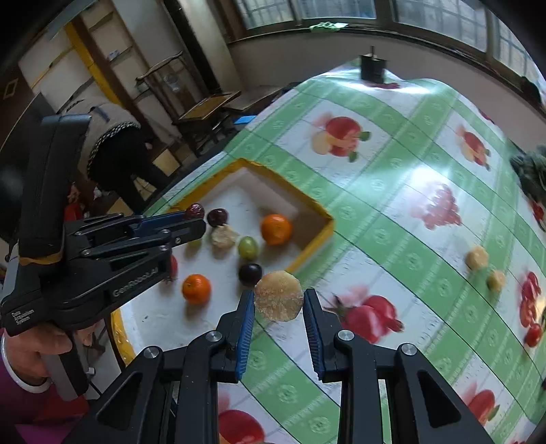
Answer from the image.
Query: What width must the gripper clear to close on the small orange at <275, 227>?
Result: around 1.4 inches
Query: Depth of the dark red fruit at <194, 211> from the viewer?
Result: around 7.2 inches
Query: Along the viewing direction, how far away is the small orange at <275, 227>?
Result: around 9.1 inches
